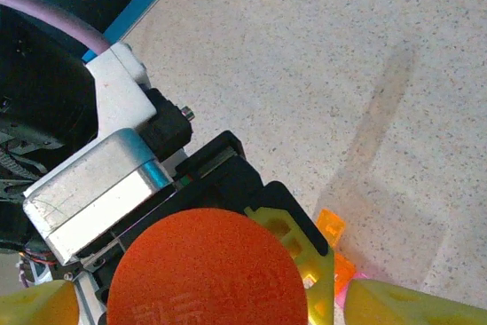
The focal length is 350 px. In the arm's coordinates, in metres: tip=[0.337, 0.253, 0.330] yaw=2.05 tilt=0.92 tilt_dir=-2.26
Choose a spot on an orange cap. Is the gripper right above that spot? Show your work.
Orange cap: pixel (207, 301)
Going straight down, the gripper lands at: (210, 296)
Gap right in the image ≈ 0.006 m
Gap up in the image ≈ -0.001 m
Image right, in the arm's axes = (cos(yaw), sin(yaw)) = (cos(2.05), sin(2.05)) = (-0.461, 0.887)
Image up, in the arm's axes = (-sin(yaw), cos(yaw)) = (-0.887, -0.461)
Move = gap right · image right + gap up · image up = 0.006 · (-0.461, 0.887) + (-0.001) · (-0.887, -0.461) = (-0.002, 0.006) m
Goal = tip + move = (0.337, 0.253) + (-0.002, 0.006) = (0.335, 0.259) m
Length of the move = √((-0.002)² + 0.006²) = 0.006 m
Lined up (within 0.02 m)? 0.006 < 0.02, so yes
